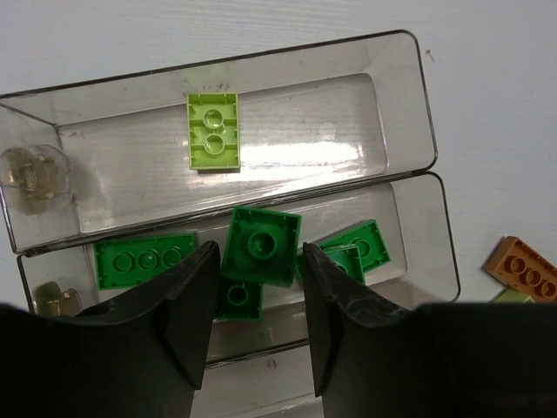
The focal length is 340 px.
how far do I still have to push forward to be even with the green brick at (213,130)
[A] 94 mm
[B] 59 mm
[A] 94 mm
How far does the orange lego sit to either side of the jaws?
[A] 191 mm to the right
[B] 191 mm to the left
[A] 191 mm to the right
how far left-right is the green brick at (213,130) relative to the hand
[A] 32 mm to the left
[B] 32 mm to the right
[A] 32 mm to the left
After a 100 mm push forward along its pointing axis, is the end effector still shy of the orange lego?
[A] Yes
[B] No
[B] No
